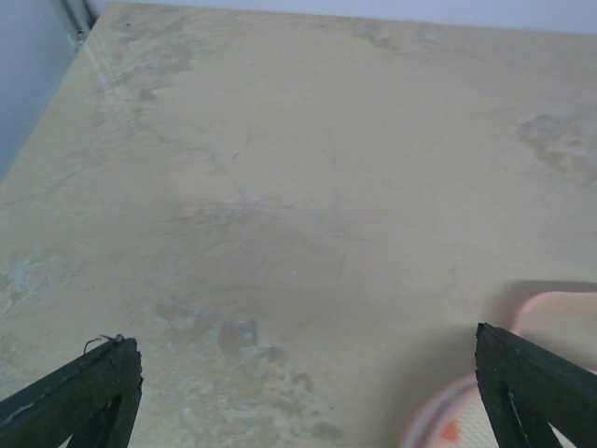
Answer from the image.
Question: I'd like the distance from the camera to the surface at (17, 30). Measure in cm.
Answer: 35.1 centimetres.

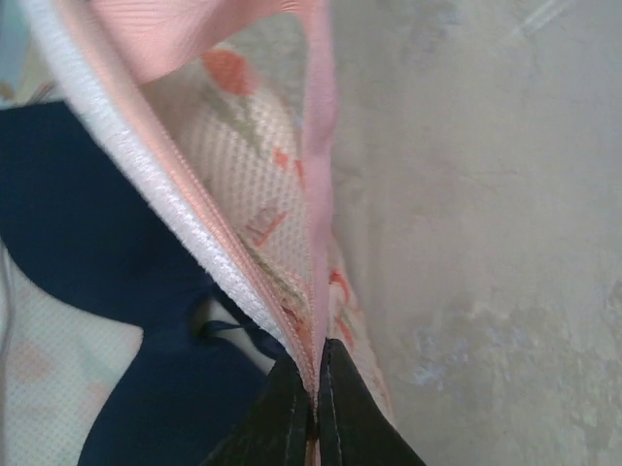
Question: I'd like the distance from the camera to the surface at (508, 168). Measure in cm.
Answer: 34.3 centimetres.

